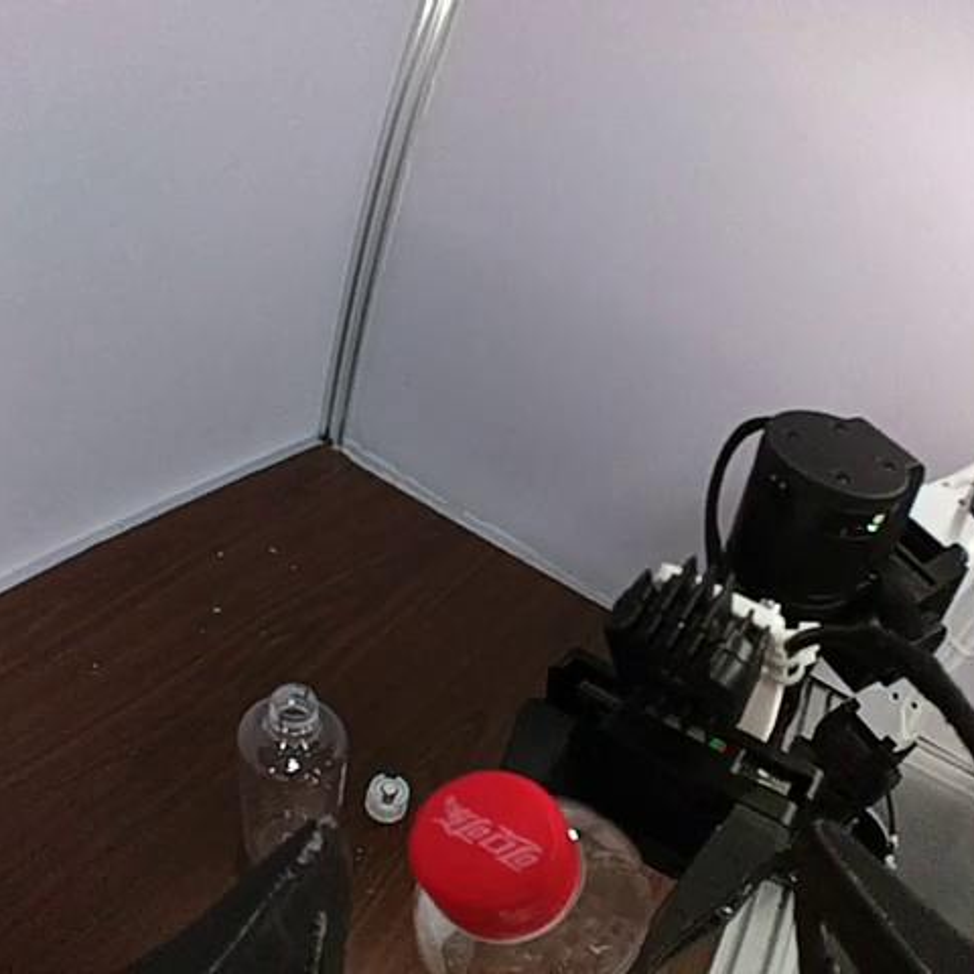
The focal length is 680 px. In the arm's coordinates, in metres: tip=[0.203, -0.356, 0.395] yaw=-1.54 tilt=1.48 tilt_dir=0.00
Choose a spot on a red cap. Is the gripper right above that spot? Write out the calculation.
Red cap: pixel (492, 847)
Where the gripper would land: (521, 935)
Error right in the image ≈ -0.010 m
Error up in the image ≈ 0.012 m
Image right, in the arm's axes = (cos(yaw), sin(yaw)) = (cos(-1.54), sin(-1.54)) = (0.031, -1.000)
Image up, in the arm's axes = (-sin(yaw), cos(yaw)) = (1.000, 0.031)
Move = error right × image right + error up × image up = -0.010 × (0.031, -1.000) + 0.012 × (1.000, 0.031) = (0.012, 0.010) m
New position = tip + move = (0.203, -0.356) + (0.012, 0.010) = (0.215, -0.346) m
Length of the move = √(0.012² + 0.010²) = 0.016 m
Lined up (within 0.02 m)? 0.016 < 0.02, so yes
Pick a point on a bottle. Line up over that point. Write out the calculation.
Bottle: pixel (293, 745)
Where the gripper would land: (521, 935)
Error right in the image ≈ -0.090 m
Error up in the image ≈ 0.179 m
Image right, in the arm's axes = (cos(yaw), sin(yaw)) = (cos(-1.54), sin(-1.54)) = (0.031, -1.000)
Image up, in the arm's axes = (-sin(yaw), cos(yaw)) = (1.000, 0.031)
Move = error right × image right + error up × image up = -0.090 × (0.031, -1.000) + 0.179 × (1.000, 0.031) = (0.176, 0.096) m
New position = tip + move = (0.203, -0.356) + (0.176, 0.096) = (0.379, -0.260) m
Length of the move = √(0.176² + 0.096²) = 0.200 m
Lined up before moving (within 0.02 m)? 0.200 ≥ 0.02, so no
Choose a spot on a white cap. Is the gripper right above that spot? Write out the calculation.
White cap: pixel (388, 790)
Where the gripper would land: (521, 935)
Error right in the image ≈ -0.031 m
Error up in the image ≈ 0.252 m
Image right, in the arm's axes = (cos(yaw), sin(yaw)) = (cos(-1.54), sin(-1.54)) = (0.031, -1.000)
Image up, in the arm's axes = (-sin(yaw), cos(yaw)) = (1.000, 0.031)
Move = error right × image right + error up × image up = -0.031 × (0.031, -1.000) + 0.252 × (1.000, 0.031) = (0.251, 0.039) m
New position = tip + move = (0.203, -0.356) + (0.251, 0.039) = (0.454, -0.317) m
Length of the move = √(0.251² + 0.039²) = 0.254 m
Lined up (within 0.02 m)? 0.254 ≥ 0.02, so no
